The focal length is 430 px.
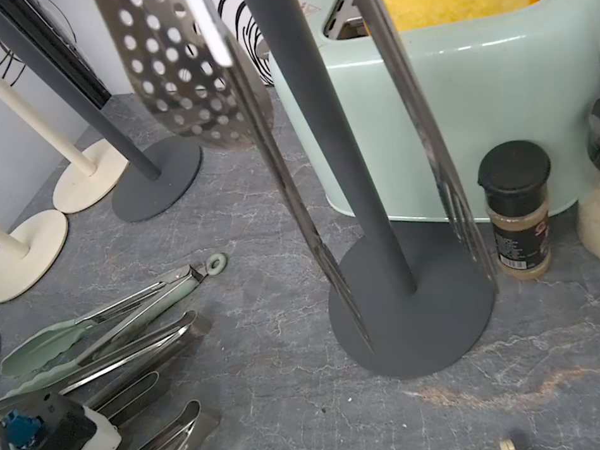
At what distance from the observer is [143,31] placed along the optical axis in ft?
0.432

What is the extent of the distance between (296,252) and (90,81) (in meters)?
0.623

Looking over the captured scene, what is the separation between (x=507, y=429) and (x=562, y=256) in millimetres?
130

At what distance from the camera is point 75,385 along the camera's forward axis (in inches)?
17.51

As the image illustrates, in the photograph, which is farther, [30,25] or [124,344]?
[30,25]

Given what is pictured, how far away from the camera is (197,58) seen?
136mm

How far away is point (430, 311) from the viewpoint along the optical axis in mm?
327

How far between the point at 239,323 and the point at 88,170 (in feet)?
1.329

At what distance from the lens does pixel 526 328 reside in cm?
28.9

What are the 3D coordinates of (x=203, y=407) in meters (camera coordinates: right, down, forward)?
(-0.082, 0.149, 0.375)

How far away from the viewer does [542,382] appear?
0.266 metres

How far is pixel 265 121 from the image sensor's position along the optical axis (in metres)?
0.149

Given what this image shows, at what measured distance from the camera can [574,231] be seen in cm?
31.2

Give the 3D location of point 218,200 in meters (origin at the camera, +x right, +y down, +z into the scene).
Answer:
(-0.095, -0.027, 0.528)

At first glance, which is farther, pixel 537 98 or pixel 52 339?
pixel 52 339

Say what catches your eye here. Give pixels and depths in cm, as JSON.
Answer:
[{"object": "mint toaster", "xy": [477, 98], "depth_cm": 25.1}, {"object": "dark grey rack", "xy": [439, 328], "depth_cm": 31.6}]

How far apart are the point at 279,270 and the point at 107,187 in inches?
13.60

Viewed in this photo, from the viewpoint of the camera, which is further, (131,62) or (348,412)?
(348,412)
